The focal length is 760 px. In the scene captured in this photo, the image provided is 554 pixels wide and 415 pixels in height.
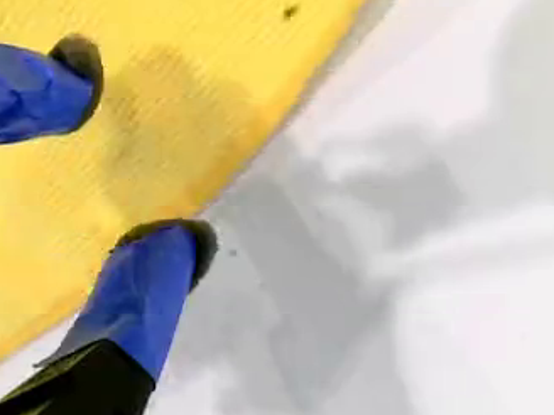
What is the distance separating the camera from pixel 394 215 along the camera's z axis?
0.166 m

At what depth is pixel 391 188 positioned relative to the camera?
16.4 cm

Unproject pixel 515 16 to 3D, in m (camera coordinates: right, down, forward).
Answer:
(0.044, -0.035, 0.139)

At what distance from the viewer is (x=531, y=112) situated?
0.475 ft

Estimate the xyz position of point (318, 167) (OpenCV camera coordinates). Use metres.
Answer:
(0.009, -0.009, 0.169)

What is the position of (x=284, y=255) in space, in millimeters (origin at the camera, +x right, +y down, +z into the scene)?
(2, 11, 182)

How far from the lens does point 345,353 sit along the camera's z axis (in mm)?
187

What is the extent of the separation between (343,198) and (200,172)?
0.033 m

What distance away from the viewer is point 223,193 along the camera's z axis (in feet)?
0.590

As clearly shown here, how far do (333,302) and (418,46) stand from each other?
0.213 feet

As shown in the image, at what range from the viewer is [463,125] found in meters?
0.152

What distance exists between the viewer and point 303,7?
0.494 ft

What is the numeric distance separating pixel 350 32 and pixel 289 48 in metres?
0.013

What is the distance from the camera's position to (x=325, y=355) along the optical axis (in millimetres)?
190

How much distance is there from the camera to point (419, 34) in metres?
0.148
